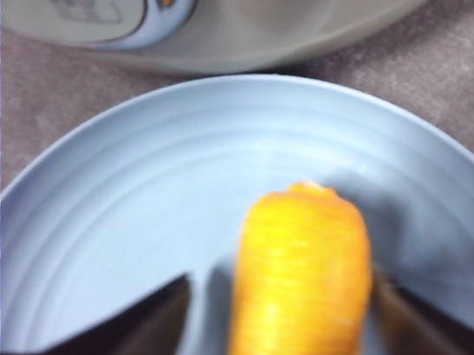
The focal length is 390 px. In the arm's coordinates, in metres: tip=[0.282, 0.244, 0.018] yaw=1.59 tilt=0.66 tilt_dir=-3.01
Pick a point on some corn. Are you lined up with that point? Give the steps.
Corn: pixel (299, 293)
Going straight down, the gripper lands at: (283, 282)
Gap right in the picture ≈ 0.006 m
Gap up in the picture ≈ -0.006 m
Picture right, in the arm's axes = (cos(yaw), sin(yaw)) = (cos(1.59), sin(1.59)) = (-0.019, 1.000)
Picture up, in the arm's axes = (-sin(yaw), cos(yaw)) = (-1.000, -0.019)
Move = gap right × picture right + gap up × picture up = 0.006 × (-0.019, 1.000) + (-0.006) × (-1.000, -0.019) = (0.006, 0.006) m
Target = tip + move = (0.282, 0.244) + (0.006, 0.006) = (0.288, 0.250) m
Distance to move = √(0.006² + 0.006²) = 0.008 m
Lined up (within 0.02 m)? 0.008 < 0.02, so yes
